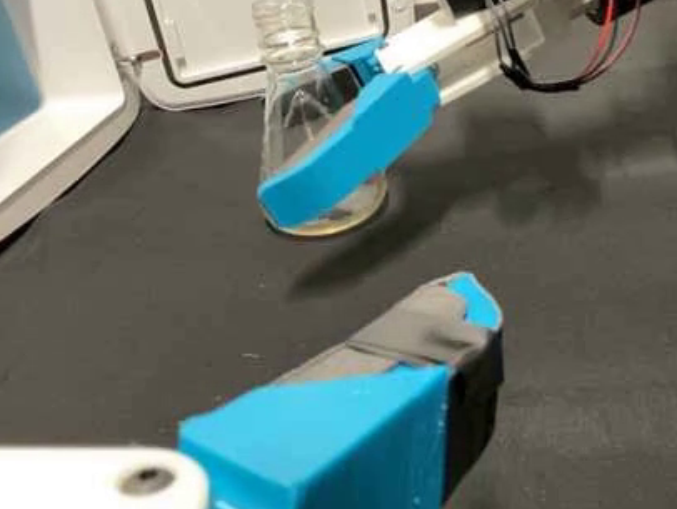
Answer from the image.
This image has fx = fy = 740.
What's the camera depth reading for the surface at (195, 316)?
40.1 centimetres
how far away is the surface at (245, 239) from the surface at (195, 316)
7.8 centimetres
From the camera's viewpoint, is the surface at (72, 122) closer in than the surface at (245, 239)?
no
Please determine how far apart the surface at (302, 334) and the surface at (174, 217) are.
17.8 centimetres
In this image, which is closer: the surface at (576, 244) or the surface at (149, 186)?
the surface at (576, 244)
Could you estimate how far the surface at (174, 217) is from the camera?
50.6 centimetres
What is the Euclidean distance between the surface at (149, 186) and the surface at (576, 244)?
31.8 centimetres
